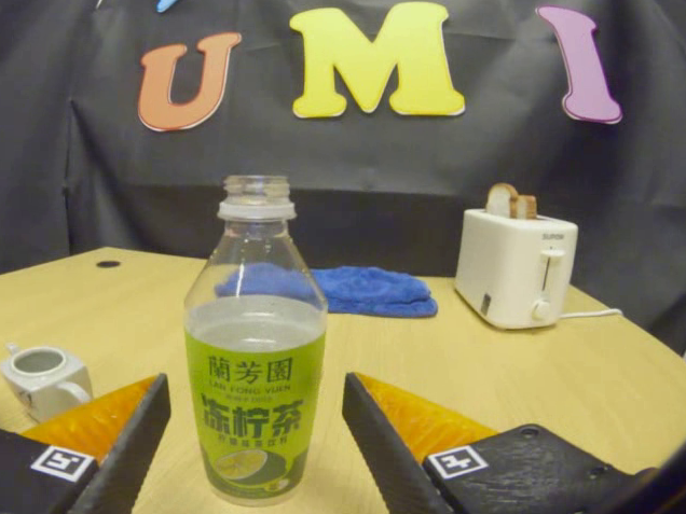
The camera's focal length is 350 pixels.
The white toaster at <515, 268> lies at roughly 41.8 cm from the camera.
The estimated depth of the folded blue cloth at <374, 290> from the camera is 55.0 cm.
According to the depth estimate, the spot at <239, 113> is 69.6 cm from the camera.
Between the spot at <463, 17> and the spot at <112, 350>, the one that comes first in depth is the spot at <112, 350>.
